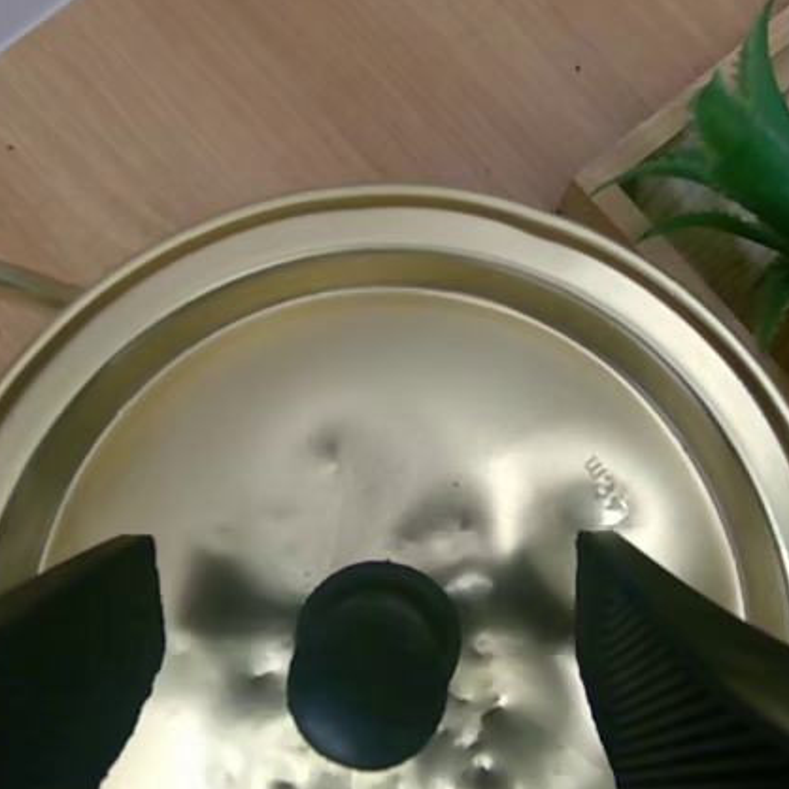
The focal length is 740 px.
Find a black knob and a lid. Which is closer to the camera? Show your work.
Black knob: pixel (376, 665), depth ≈ 10.3 cm
Lid: pixel (395, 442), depth ≈ 13.6 cm
Depths: 10.3 < 13.6
Answer: black knob
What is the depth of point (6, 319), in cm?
21.1
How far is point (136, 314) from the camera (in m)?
0.137
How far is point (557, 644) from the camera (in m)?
0.130
